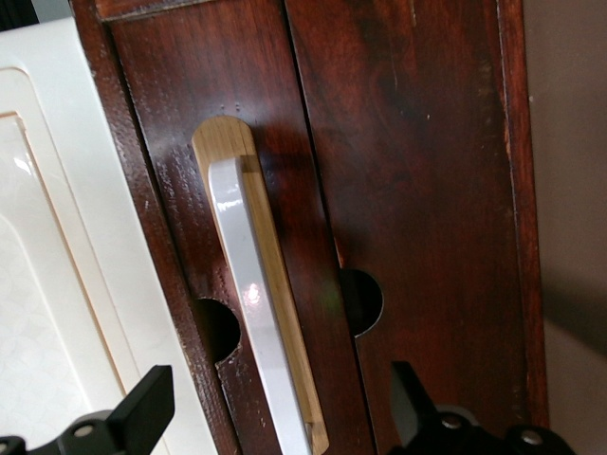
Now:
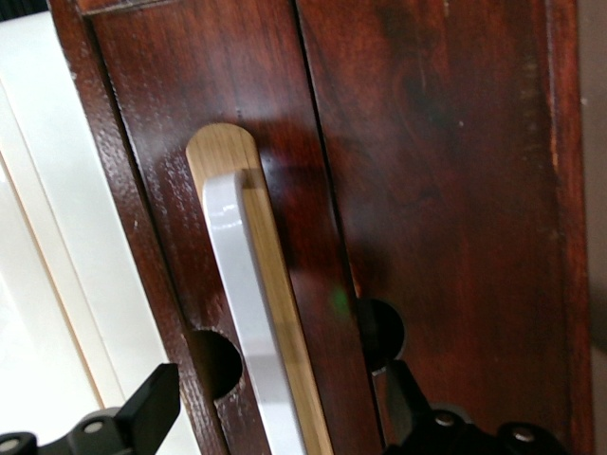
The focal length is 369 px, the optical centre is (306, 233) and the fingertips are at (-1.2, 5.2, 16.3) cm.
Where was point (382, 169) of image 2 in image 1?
[361, 155]
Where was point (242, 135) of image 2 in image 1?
[240, 125]
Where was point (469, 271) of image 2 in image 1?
[436, 245]
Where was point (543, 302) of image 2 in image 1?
[501, 272]
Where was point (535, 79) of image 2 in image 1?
[489, 79]
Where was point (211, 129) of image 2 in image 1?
[214, 120]
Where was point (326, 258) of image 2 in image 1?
[314, 233]
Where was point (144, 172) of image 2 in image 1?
[154, 158]
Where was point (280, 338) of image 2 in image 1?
[276, 308]
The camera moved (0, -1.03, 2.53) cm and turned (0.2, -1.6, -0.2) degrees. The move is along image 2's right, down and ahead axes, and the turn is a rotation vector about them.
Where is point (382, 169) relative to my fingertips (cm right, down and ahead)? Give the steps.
In image 1: (361, 155)
Lens distortion: small, but the point shifts too little to triangulate reliably
Depth by eye ≈ 16.0 cm
Right of the camera = (x - centre x) * depth / focal length = (382 - 306) * 16.0 / 369 = 3.3 cm
Down from the camera = (y - centre y) * depth / focal length = (169 - 233) * 16.0 / 369 = -2.8 cm
From the fingertips = (right, down, depth) - fingertips = (3.3, -2.8, 16.0) - (-1.2, 5.2, 16.3) = (4.5, -8.0, -0.3) cm
Between the fingers? no
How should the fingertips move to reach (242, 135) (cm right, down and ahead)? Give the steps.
In image 1: (240, 125)
Lens distortion: small
Corrected for the turn = (240, 125) rotated by (-0.2, 1.6, 0.2) degrees = (251, 127)
Parallax in x = 251 - 242 = 9 px, too small to triangulate
Depth by eye ≈ 15.4 cm
Right of the camera = (x - centre x) * depth / focal length = (242 - 306) * 15.4 / 369 = -2.7 cm
Down from the camera = (y - centre y) * depth / focal length = (135 - 233) * 15.4 / 369 = -4.1 cm
From the fingertips = (right, down, depth) - fingertips = (-2.7, -4.1, 15.4) - (-1.2, 5.2, 16.3) = (-1.5, -9.3, -0.9) cm
Between the fingers? no
